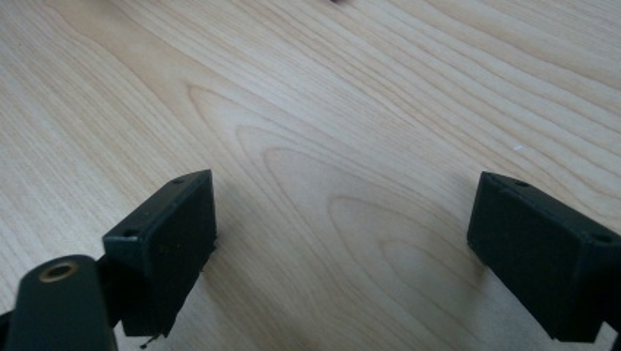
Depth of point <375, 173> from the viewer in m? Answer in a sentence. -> Point <375, 173> sits about 0.117 m away.
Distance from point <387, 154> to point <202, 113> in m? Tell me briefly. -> Approximately 0.076 m.
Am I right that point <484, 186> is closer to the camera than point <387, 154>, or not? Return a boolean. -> True
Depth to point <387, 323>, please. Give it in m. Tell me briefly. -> About 0.097 m from the camera.
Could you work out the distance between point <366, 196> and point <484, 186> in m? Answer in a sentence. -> That's roughly 0.039 m.
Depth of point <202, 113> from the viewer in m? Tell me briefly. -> Approximately 0.130 m.
